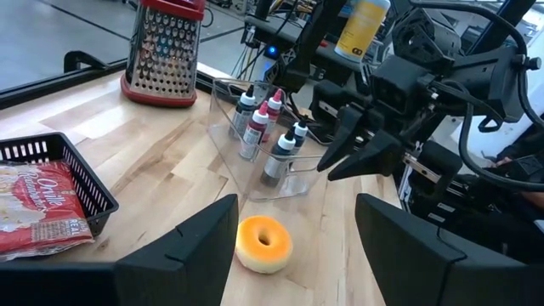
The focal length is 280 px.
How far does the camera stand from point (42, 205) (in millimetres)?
253

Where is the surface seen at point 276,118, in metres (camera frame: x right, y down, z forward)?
(0.005, -0.077, 0.578)

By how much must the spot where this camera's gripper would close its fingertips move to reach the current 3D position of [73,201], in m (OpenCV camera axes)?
(-0.213, 0.027, 0.166)

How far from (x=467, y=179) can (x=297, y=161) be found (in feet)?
1.908

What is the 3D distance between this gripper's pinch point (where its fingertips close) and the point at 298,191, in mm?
402

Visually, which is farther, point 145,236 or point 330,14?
point 330,14

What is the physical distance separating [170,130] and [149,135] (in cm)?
4.5

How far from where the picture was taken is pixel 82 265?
3.5 centimetres

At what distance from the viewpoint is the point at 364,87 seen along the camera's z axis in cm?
103.9

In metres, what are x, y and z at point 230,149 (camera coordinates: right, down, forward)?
(-0.077, -0.011, 0.486)

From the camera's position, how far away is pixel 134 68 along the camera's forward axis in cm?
53.4

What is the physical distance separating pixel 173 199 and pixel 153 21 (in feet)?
1.079

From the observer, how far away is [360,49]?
99.7 centimetres

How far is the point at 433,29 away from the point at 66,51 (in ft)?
9.748

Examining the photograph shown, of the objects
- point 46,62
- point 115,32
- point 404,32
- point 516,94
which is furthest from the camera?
point 115,32

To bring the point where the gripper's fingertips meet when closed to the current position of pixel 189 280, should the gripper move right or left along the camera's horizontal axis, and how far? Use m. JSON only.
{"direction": "left", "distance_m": 0.028}

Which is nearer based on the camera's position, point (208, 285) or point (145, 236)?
point (208, 285)

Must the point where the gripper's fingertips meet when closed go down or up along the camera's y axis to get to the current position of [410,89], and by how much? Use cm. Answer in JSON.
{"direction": "up", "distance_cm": 8.4}

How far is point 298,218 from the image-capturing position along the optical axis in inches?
18.20

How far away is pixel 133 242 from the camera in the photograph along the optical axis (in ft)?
1.080

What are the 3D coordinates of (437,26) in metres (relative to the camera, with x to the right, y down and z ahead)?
(0.198, -0.156, 0.331)

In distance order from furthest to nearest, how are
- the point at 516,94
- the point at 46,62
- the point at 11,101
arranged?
the point at 46,62 > the point at 11,101 > the point at 516,94

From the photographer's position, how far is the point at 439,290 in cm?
6.2

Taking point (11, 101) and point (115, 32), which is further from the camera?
point (115, 32)

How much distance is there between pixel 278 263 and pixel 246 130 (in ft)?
0.840

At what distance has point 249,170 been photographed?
44.1cm

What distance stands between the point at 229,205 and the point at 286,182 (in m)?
0.380
